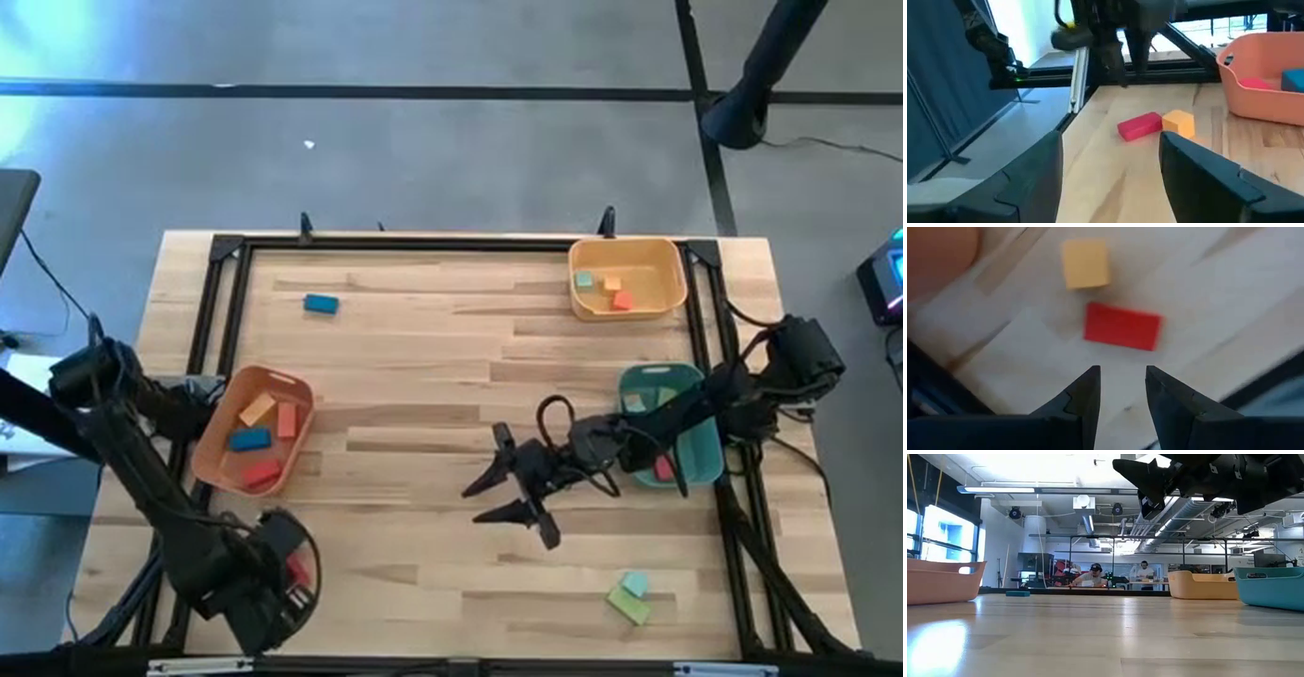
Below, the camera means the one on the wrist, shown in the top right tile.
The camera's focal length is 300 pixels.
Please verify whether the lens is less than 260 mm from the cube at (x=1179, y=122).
No.
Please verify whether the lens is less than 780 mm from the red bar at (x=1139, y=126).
Yes.
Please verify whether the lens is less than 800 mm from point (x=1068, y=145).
Yes.
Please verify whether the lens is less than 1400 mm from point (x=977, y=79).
No.
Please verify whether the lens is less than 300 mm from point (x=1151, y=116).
No.
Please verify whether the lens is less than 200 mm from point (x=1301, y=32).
No.
